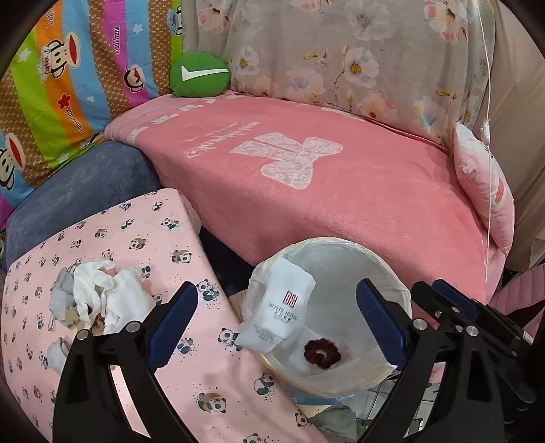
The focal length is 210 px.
The distance from the camera to the point at <404, 312> is 7.6 cm.
From where the picture was taken, the point at <402, 328> is about 6.7 cm away.
The depth at the point at <218, 173> is 43.1 cm.
The segment joining the point at <223, 312> and the point at <351, 60> has a length of 93.4 cm.
Checking the point at <144, 364> against the point at <351, 60>, the farther from the camera turns out to be the point at <351, 60>.
The point at <242, 346> is at a depth of 22.7 cm.
The estimated depth of the point at <223, 312> from the camera is 25.9 cm.
